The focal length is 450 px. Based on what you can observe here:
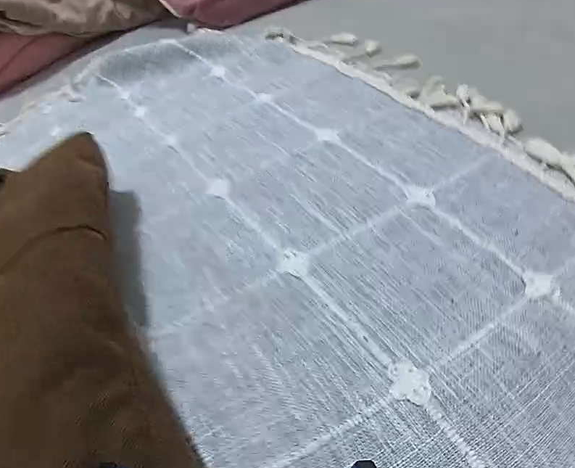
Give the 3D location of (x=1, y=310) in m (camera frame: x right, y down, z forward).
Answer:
(-0.106, 0.023, 0.141)

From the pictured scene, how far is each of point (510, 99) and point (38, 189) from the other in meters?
0.282

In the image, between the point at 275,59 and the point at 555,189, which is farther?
the point at 275,59

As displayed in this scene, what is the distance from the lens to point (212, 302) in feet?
0.592

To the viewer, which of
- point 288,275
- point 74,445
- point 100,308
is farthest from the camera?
point 288,275

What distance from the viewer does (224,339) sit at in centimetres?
16.6

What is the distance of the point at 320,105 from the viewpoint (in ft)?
0.911

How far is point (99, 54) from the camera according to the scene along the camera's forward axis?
52.1cm

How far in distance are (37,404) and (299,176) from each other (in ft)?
0.533

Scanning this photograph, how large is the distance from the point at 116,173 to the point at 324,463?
22.5cm

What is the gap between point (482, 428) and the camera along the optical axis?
0.122 m

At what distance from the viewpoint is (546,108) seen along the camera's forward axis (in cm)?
25.5

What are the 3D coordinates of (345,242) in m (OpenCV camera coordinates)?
(0.025, 0.003, 0.190)

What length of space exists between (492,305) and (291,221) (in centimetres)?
9.6

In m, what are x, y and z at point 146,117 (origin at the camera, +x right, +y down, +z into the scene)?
(-0.103, -0.094, 0.323)

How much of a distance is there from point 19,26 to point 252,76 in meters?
0.409

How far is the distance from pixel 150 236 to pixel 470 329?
15.6 centimetres

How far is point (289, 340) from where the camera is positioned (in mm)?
160

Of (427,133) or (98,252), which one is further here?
(427,133)

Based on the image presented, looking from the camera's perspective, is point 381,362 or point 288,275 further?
point 288,275

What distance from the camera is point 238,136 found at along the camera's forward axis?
0.269 m

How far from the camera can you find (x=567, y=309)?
0.483ft

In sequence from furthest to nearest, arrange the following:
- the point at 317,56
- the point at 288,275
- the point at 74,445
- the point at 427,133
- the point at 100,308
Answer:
1. the point at 317,56
2. the point at 427,133
3. the point at 288,275
4. the point at 100,308
5. the point at 74,445
